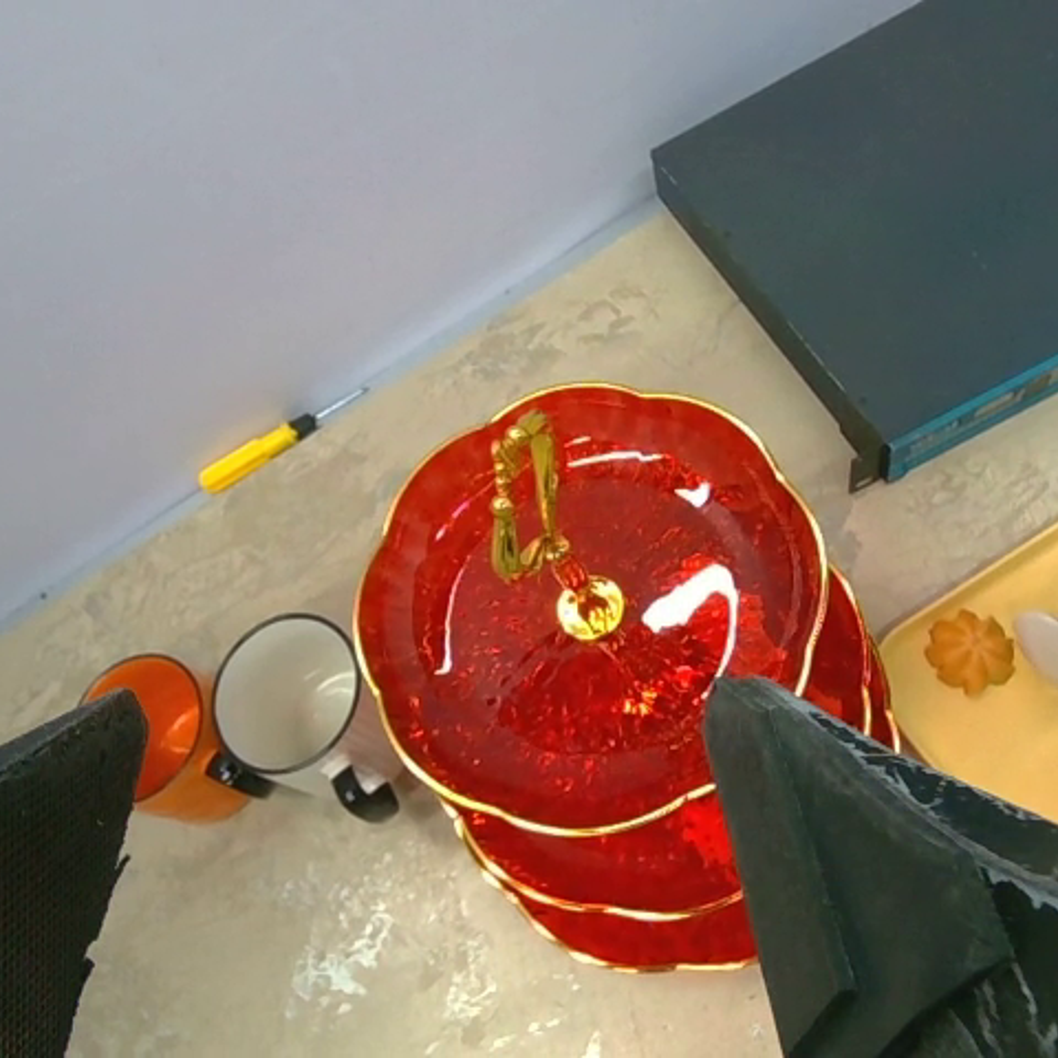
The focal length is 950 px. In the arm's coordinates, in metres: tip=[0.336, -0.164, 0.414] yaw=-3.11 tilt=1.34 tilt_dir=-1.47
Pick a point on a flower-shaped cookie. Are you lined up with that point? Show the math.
Flower-shaped cookie: at (973, 649)
Spot straight below the gripper: (658, 907)
Offset right in the picture ≈ 0.159 m
Offset up in the picture ≈ 0.138 m
Picture right, in the arm's axes = (cos(yaw), sin(yaw)) = (cos(-3.11), sin(-3.11)) = (-1.000, -0.032)
Picture up, in the arm's axes = (-sin(yaw), cos(yaw)) = (0.032, -1.000)
Move = offset right · picture right + offset up · picture up = 0.159 · (-1.000, -0.032) + 0.138 · (0.032, -1.000) = (-0.155, -0.143) m
Goal = tip + move = (0.336, -0.164) + (-0.155, -0.143) = (0.181, -0.307) m
Length of the move = √((-0.155)² + (-0.143)²) = 0.211 m
Lined up (within 0.02 m)? 0.211 ≥ 0.02, so no
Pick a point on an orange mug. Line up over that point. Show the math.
Orange mug: at (181, 794)
Spot straight below the gripper: (658, 907)
Offset right in the picture ≈ -0.271 m
Offset up in the picture ≈ 0.080 m
Picture right, in the arm's axes = (cos(yaw), sin(yaw)) = (cos(-3.11), sin(-3.11)) = (-1.000, -0.032)
Picture up, in the arm's axes = (-sin(yaw), cos(yaw)) = (0.032, -1.000)
Move = offset right · picture right + offset up · picture up = -0.271 · (-1.000, -0.032) + 0.080 · (0.032, -1.000) = (0.274, -0.071) m
Goal = tip + move = (0.336, -0.164) + (0.274, -0.071) = (0.610, -0.235) m
Length of the move = √(0.274² + (-0.071)²) = 0.283 m
Lined up before moving (within 0.02 m)? 0.283 ≥ 0.02, so no
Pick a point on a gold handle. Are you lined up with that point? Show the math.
Gold handle: at (589, 607)
Spot straight below the gripper: (658, 907)
Offset right in the picture ≈ -0.004 m
Offset up in the picture ≈ 0.087 m
Picture right, in the arm's axes = (cos(yaw), sin(yaw)) = (cos(-3.11), sin(-3.11)) = (-1.000, -0.032)
Picture up, in the arm's axes = (-sin(yaw), cos(yaw)) = (0.032, -1.000)
Move = offset right · picture right + offset up · picture up = -0.004 · (-1.000, -0.032) + 0.087 · (0.032, -1.000) = (0.007, -0.087) m
Goal = tip + move = (0.336, -0.164) + (0.007, -0.087) = (0.343, -0.251) m
Length of the move = √(0.007² + (-0.087)²) = 0.087 m
Lined up (within 0.02 m)? 0.087 ≥ 0.02, so no
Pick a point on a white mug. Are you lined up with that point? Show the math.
White mug: at (285, 710)
Spot straight below the gripper: (658, 907)
Offset right in the picture ≈ -0.213 m
Offset up in the picture ≈ 0.125 m
Picture right, in the arm's axes = (cos(yaw), sin(yaw)) = (cos(-3.11), sin(-3.11)) = (-1.000, -0.032)
Picture up, in the arm's axes = (-sin(yaw), cos(yaw)) = (0.032, -1.000)
Move = offset right · picture right + offset up · picture up = -0.213 · (-1.000, -0.032) + 0.125 · (0.032, -1.000) = (0.217, -0.118) m
Goal = tip + move = (0.336, -0.164) + (0.217, -0.118) = (0.553, -0.282) m
Length of the move = √(0.217² + (-0.118)²) = 0.247 m
Lined up (within 0.02 m)? 0.247 ≥ 0.02, so no
